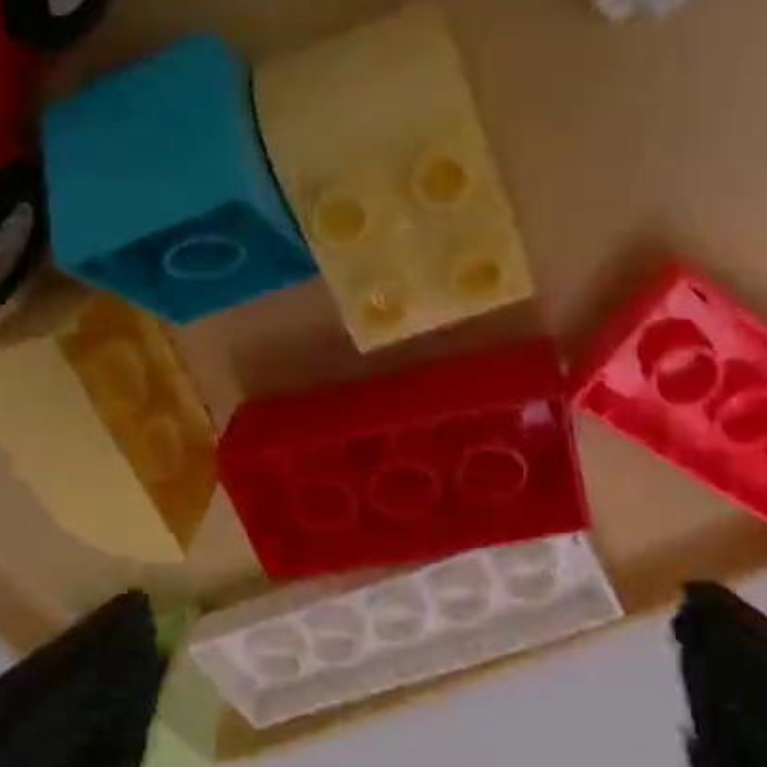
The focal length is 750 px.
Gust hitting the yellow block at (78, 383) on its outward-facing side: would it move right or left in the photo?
Right.
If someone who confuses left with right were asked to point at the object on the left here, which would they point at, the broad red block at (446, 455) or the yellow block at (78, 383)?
The broad red block.
